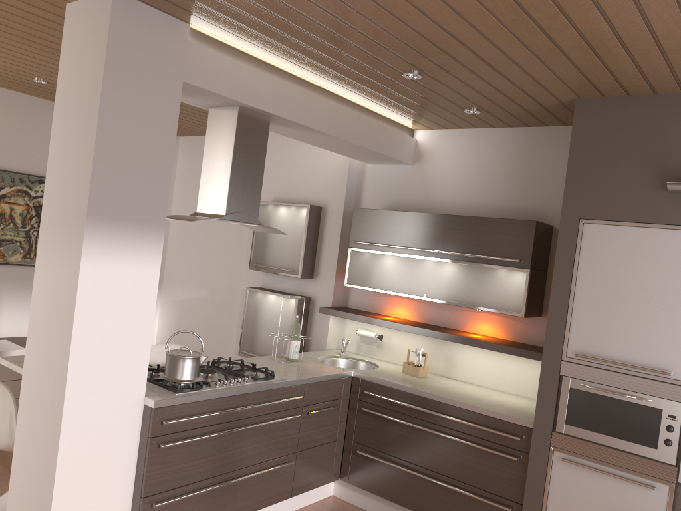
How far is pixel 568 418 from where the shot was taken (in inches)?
123

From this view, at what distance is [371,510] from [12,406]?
2.30 meters

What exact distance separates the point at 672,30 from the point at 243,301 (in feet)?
13.1

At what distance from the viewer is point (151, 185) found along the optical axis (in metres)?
2.74

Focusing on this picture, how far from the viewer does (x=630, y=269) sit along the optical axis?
9.85 ft

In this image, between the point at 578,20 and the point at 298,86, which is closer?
the point at 578,20

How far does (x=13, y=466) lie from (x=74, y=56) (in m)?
1.91

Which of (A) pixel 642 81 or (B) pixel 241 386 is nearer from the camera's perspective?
(A) pixel 642 81

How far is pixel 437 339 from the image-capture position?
429 cm

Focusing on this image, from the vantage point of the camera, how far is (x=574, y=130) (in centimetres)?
321

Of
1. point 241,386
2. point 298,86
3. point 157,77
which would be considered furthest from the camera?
point 298,86

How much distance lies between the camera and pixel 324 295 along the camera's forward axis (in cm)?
477

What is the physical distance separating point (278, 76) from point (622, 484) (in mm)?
2818

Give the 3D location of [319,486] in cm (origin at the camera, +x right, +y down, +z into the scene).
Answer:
(-14, 152, 389)

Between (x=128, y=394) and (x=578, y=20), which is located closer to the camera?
(x=578, y=20)

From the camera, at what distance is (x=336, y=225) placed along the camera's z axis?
4.74 meters

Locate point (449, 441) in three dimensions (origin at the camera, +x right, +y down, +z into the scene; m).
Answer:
(0.66, 1.13, 3.58)

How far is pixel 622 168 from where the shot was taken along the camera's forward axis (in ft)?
9.99

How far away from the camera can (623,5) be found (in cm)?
207

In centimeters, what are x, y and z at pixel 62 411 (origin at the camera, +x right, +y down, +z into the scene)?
(-119, 67, 252)

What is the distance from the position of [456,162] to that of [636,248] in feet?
5.23

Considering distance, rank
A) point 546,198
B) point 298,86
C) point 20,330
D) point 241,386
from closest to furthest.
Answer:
point 241,386 → point 298,86 → point 546,198 → point 20,330

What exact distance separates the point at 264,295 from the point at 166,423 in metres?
2.20
